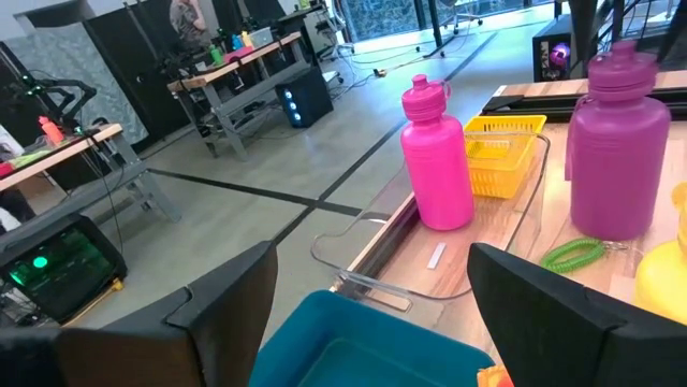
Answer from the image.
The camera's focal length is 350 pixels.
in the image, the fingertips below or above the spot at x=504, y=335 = above
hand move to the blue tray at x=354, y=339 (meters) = 0.00 left; 0.20 down; 0.19 forward
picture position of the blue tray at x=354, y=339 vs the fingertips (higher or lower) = lower
